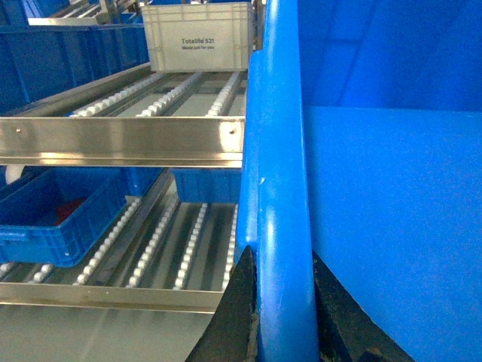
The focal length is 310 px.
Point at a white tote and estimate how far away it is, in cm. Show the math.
Pixel: (197, 36)
Endpoints: (146, 38), (253, 37)
Size in the image = √((253 − 146)² + (38 − 37)²) = 107 px
Actual size ≈ 40.6 cm
Depth = focal length × actual size ÷ size in the image = 310 × 40.6 ÷ 107 = 117.6 cm
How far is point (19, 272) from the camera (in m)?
1.04
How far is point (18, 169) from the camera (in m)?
1.21
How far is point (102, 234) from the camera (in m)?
1.21
